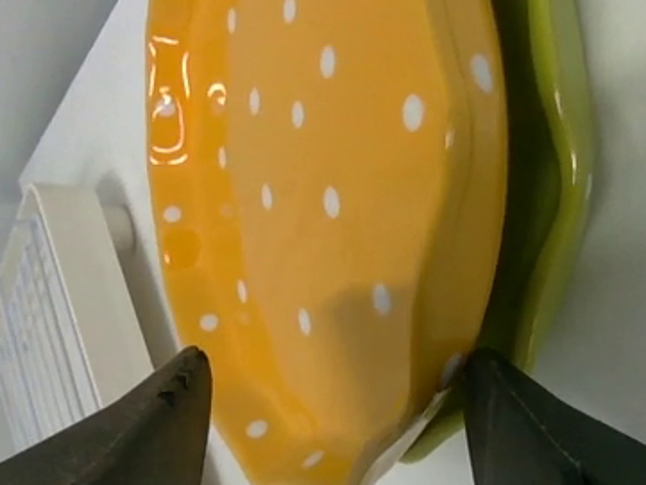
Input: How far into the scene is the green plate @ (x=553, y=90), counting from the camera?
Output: 13.8 centimeters
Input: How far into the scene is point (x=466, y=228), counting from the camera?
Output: 12.9 centimeters
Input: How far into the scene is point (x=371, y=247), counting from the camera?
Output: 16.2 centimeters
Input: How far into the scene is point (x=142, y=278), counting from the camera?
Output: 38.7 centimeters
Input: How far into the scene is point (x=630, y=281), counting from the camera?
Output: 15.3 centimeters
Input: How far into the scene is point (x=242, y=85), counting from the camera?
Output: 22.5 centimeters
